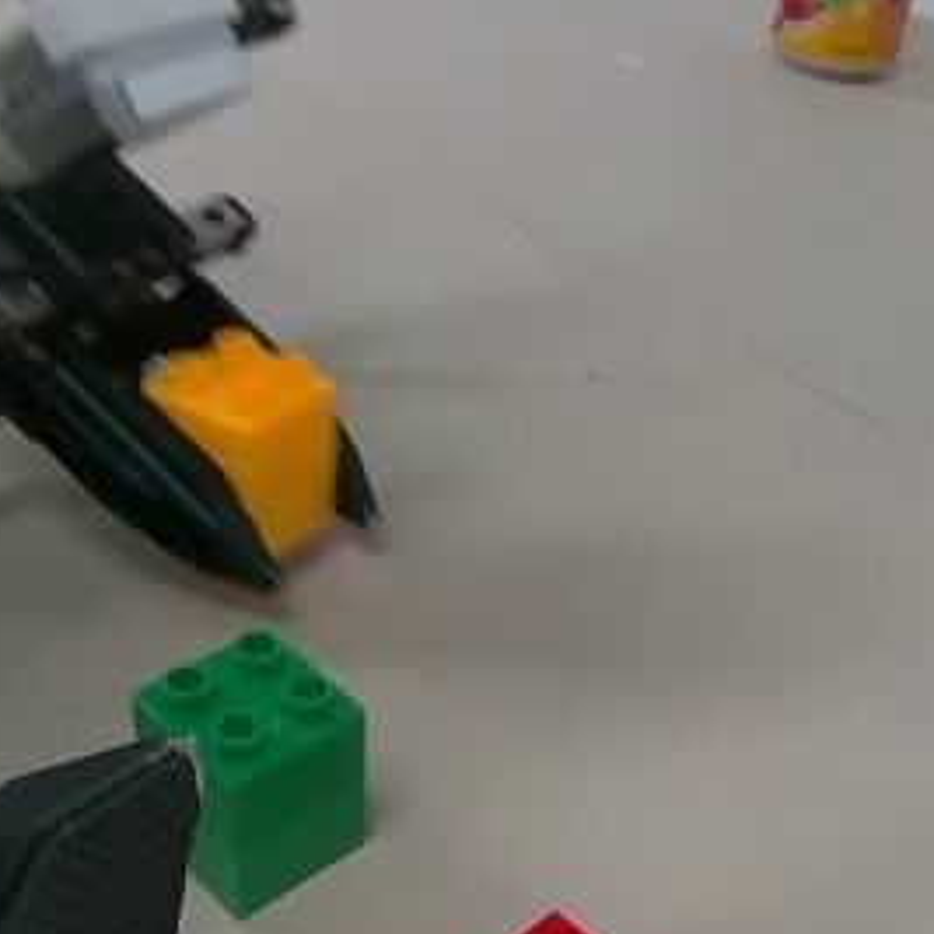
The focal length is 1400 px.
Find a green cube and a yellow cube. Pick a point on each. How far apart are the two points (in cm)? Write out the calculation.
Green cube: at (274, 729), depth ≈ 24.2 cm
Yellow cube: at (253, 404), depth ≈ 29.1 cm
Offset in the image plane ≈ 6.6 cm
Depth offset = 29.1 - 24.2 = 4.9 cm
Distance = √(offset in the image plane² + depth offset²) = √(6.6² + 4.9²) = 8.2 cm
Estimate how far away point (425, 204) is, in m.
0.49
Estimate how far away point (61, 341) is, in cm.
29.6
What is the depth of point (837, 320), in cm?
46.1
